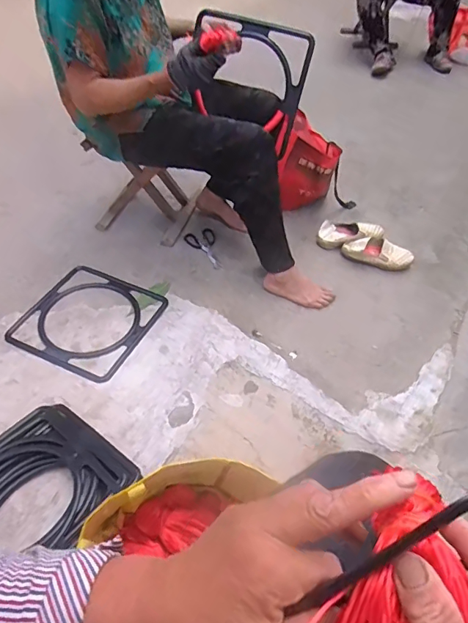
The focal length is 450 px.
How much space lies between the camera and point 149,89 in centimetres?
97.0

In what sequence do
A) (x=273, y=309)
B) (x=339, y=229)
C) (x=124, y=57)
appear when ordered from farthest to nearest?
1. (x=339, y=229)
2. (x=273, y=309)
3. (x=124, y=57)

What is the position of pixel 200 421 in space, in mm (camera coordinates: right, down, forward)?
(-77, 256, 1036)

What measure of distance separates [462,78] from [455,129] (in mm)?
474

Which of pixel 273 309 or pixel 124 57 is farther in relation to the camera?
pixel 273 309

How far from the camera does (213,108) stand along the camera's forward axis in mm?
1231

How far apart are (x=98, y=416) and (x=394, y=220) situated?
119.0cm

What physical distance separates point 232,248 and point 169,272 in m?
0.21

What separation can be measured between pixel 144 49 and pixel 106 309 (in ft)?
2.13

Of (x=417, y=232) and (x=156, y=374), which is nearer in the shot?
(x=156, y=374)

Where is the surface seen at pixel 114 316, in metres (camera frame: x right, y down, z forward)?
(-0.323, 0.015, 1.210)

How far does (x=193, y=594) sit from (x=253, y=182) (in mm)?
1029

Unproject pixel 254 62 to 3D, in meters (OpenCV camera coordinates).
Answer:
(0.053, -0.651, 1.169)

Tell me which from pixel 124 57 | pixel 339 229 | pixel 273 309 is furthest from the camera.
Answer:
pixel 339 229

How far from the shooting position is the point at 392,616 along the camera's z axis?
0.767ft

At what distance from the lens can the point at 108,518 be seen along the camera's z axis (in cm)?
64.6

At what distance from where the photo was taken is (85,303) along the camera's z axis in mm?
1243

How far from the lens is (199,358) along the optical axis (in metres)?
1.13

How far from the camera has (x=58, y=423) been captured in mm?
985

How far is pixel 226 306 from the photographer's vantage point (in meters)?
1.26

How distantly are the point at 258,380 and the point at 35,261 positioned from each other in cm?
75.9

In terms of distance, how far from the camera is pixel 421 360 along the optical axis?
1.25 meters

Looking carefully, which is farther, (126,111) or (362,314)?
(362,314)
